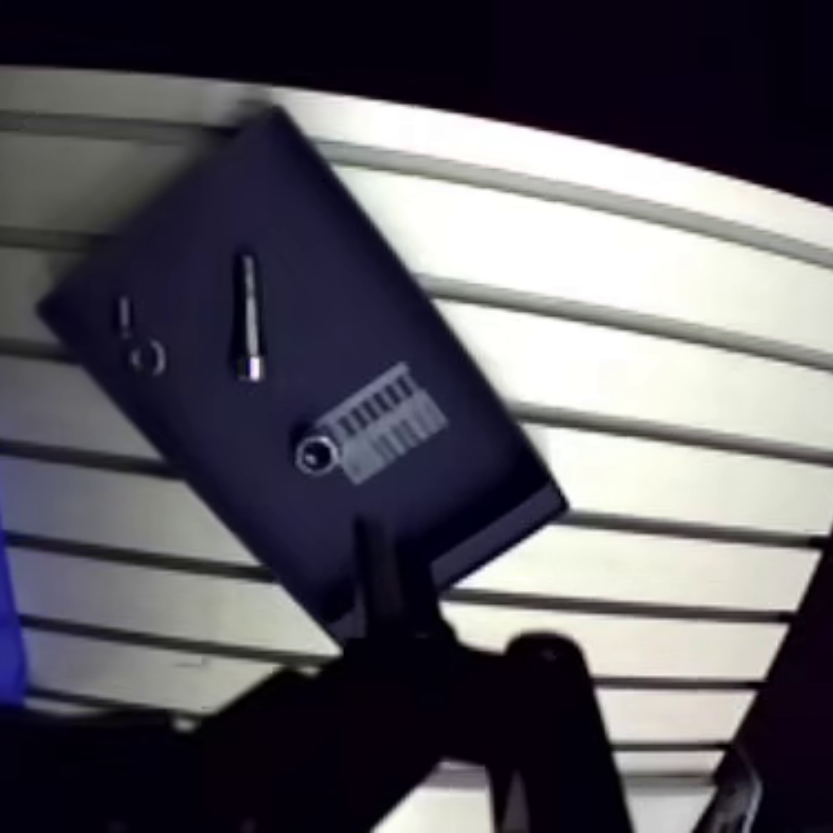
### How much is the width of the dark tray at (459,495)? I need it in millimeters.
131 millimeters

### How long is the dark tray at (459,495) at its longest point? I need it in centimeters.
20.6 centimeters

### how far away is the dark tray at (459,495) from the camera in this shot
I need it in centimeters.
38.1 centimeters

